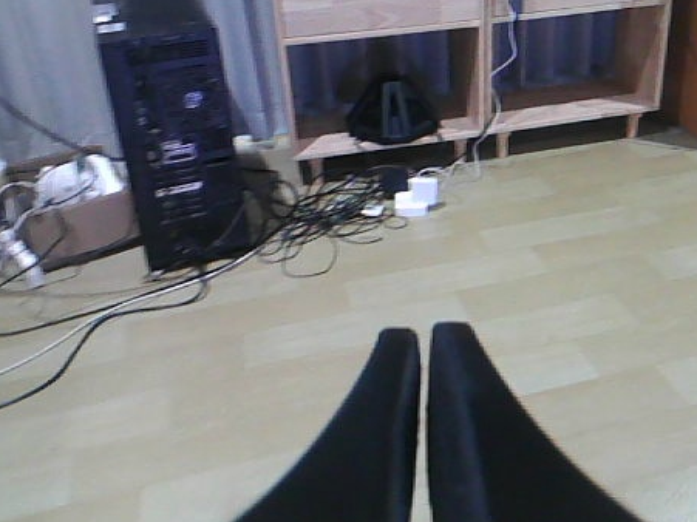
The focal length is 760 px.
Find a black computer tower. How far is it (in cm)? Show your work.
Location: (155, 33)
Endpoints: (119, 134), (230, 112)
Size in pixels = √((230 − 119)² + (134 − 112)²) = 113 px
True size ≈ 24.3 cm
Depth = focal length × true size ÷ size in pixels = 760 × 24.3 ÷ 113 = 163.4 cm
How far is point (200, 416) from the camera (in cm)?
142.7
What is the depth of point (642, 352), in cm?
153.8
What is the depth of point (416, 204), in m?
2.112
